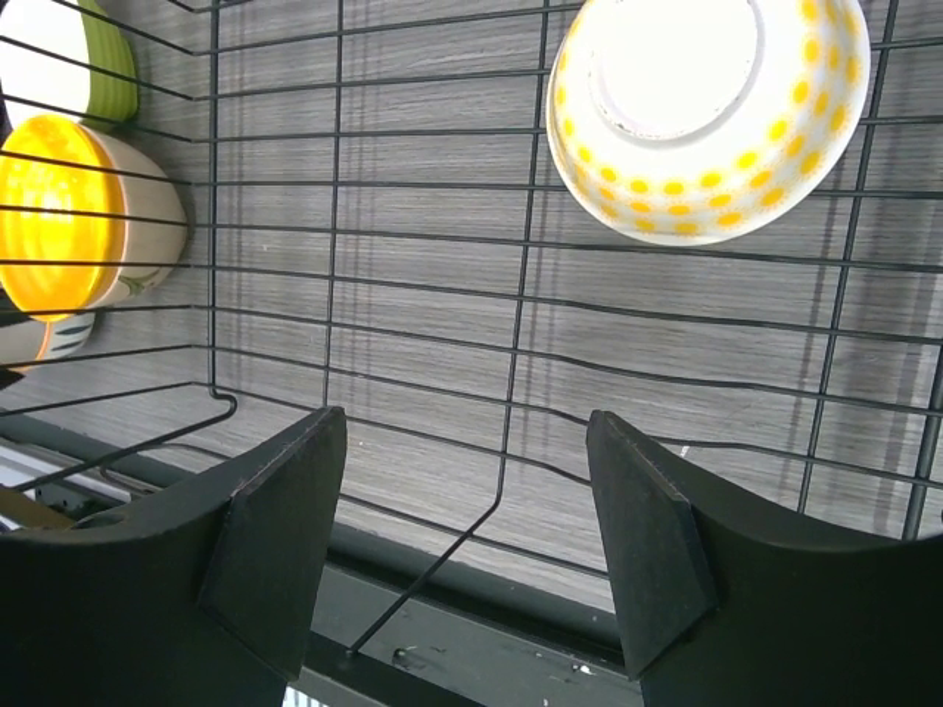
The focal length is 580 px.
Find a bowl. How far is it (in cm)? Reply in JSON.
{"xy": [61, 231], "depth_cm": 34.9}
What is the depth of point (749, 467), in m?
0.264
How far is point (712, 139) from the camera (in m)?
0.193
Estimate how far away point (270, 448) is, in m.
0.109
